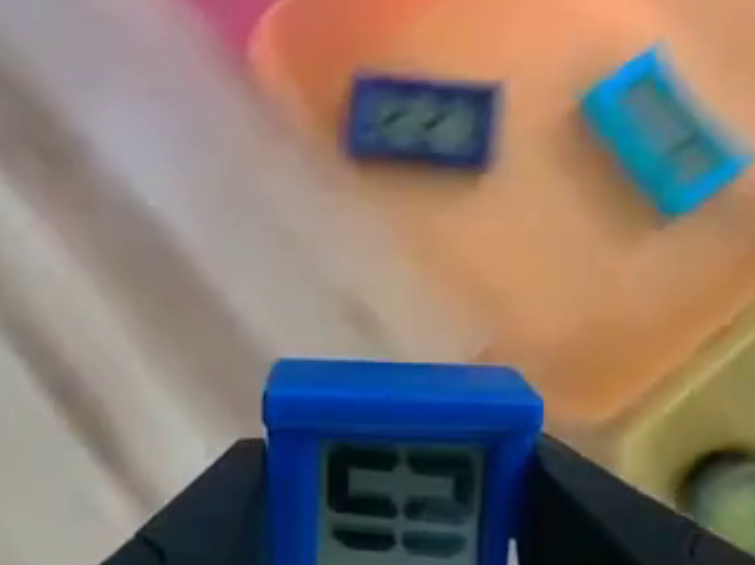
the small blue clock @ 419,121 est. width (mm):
35
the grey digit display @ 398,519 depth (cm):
9.4
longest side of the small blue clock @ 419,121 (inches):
2.3
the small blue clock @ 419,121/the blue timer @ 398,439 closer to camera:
blue timer
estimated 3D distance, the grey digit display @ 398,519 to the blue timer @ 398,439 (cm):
1.0
